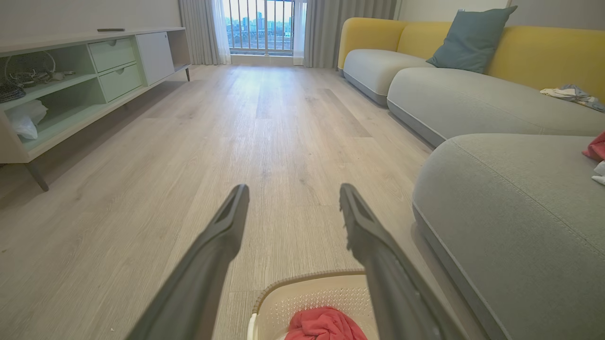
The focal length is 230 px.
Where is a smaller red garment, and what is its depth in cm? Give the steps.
Position in the image: (322, 324)
Edges: (289, 323), (355, 323)
Size in the image = 355 - 289 = 66 px
Actual size ~ 13.4 cm
Depth = focal length * actual size / size in the image = 230 * 13.4 / 66 = 46.7 cm
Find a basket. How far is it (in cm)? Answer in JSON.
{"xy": [334, 289], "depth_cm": 46.9}
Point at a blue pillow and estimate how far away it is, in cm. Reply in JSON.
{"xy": [465, 52], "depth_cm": 151.5}
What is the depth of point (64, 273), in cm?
58.1
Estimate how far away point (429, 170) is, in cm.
63.2
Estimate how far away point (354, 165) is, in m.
1.106
